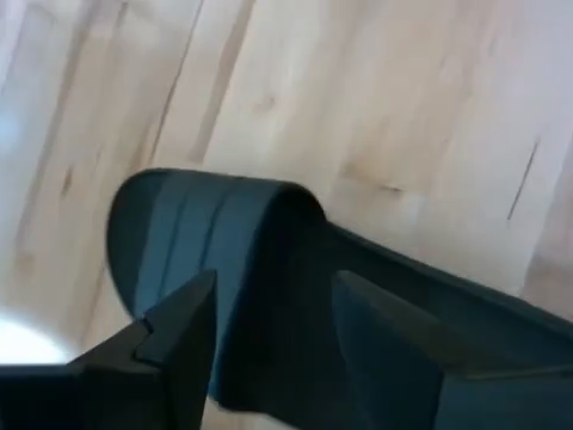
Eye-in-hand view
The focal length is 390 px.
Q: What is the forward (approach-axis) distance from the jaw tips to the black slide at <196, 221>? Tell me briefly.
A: Estimated 6.5 centimetres.
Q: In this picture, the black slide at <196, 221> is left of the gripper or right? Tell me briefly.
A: Confirmed: left.
